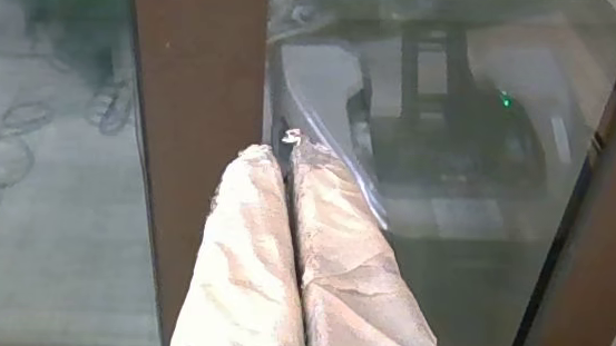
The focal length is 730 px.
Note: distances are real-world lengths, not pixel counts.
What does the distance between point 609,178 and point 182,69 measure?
40.6 cm

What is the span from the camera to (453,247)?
28.78 inches

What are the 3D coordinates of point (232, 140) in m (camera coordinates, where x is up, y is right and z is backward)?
(0.023, -0.055, -0.514)

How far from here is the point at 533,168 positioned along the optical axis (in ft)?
2.185

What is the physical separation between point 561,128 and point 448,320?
26.3 centimetres

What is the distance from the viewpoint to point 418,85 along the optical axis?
59.9 centimetres

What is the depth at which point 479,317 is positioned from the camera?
808 mm

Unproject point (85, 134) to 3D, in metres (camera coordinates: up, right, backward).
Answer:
(0.031, -0.180, -0.568)

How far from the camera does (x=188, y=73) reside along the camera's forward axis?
0.476 m

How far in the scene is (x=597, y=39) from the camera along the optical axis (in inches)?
22.90

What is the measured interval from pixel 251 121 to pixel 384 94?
14.0 cm

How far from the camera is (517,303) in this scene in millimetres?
797

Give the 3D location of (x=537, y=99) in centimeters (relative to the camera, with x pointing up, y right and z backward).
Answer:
(5.9, 18.4, -61.9)

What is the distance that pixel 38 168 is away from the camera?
1.917 feet

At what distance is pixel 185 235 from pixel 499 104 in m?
0.279

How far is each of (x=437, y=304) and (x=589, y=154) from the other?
224mm

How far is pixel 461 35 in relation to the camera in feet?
1.866

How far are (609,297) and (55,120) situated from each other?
57.8 centimetres
